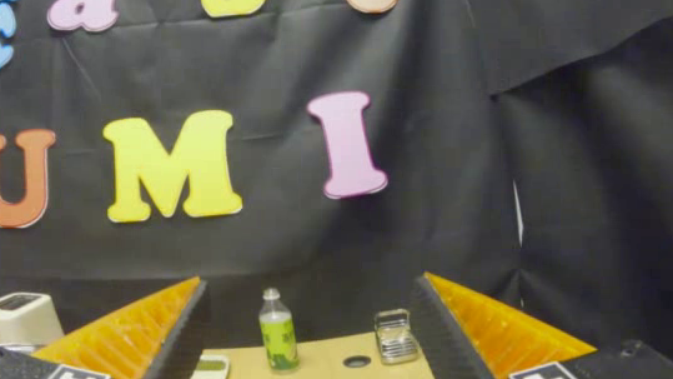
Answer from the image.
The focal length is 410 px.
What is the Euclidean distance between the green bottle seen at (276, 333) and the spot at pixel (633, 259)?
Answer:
0.735 meters
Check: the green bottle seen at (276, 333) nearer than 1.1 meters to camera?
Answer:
yes
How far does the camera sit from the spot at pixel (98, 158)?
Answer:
0.913 meters
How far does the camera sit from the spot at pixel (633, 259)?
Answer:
0.665 meters
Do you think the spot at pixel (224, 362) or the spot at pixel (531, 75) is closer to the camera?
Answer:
the spot at pixel (224, 362)
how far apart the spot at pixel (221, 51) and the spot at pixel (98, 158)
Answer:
0.474 meters
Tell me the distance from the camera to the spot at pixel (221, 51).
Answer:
1.008 meters
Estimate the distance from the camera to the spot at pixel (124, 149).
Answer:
0.940 meters
